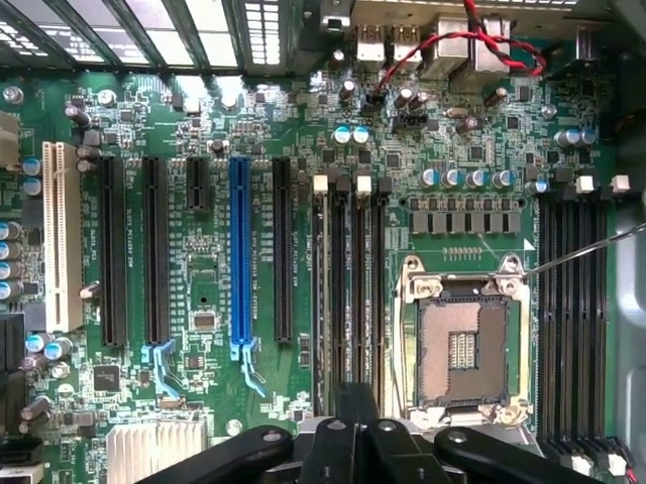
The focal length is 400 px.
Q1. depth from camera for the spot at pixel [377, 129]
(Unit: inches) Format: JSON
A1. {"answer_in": 8.1}

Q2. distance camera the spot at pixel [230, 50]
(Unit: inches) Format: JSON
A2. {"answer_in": 7.0}

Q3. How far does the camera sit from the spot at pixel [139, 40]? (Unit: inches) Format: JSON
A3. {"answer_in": 6.5}

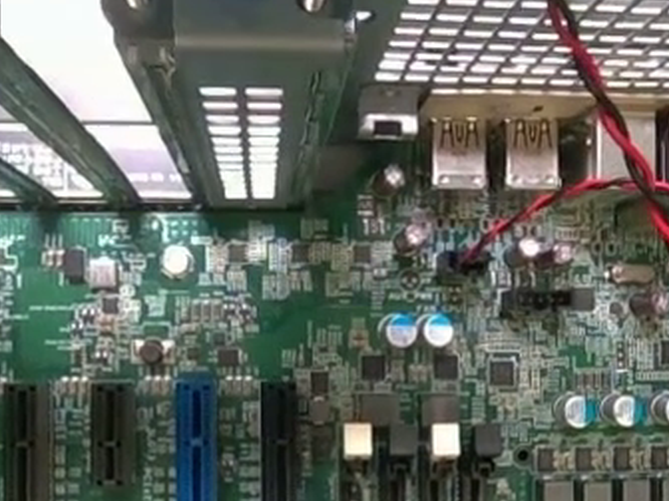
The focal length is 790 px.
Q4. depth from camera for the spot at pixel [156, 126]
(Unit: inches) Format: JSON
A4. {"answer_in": 4.9}

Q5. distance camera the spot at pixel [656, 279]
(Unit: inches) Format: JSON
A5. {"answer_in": 8.2}

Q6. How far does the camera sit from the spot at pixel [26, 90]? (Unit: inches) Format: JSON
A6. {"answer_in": 4.3}

